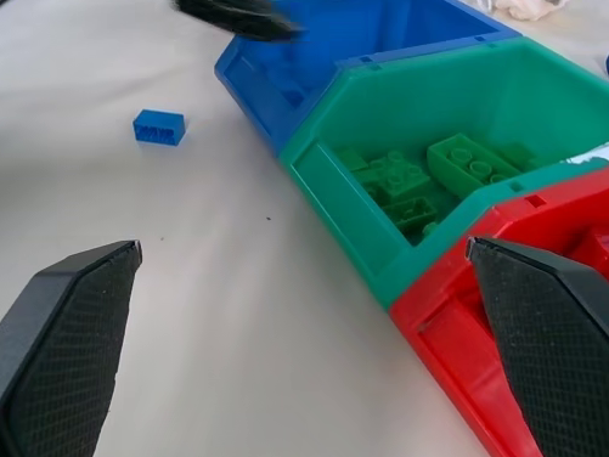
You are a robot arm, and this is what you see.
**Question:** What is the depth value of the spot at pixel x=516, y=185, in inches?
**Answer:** 8.0 inches

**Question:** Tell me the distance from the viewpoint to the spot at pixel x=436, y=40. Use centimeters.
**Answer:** 36.8 centimeters

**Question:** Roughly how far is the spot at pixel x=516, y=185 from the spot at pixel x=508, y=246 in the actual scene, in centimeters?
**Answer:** 12.3 centimeters

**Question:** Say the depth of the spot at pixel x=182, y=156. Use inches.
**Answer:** 12.7 inches

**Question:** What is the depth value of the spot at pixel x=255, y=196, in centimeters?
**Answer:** 30.0 centimeters

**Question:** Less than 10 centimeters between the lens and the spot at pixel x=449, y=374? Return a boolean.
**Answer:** false

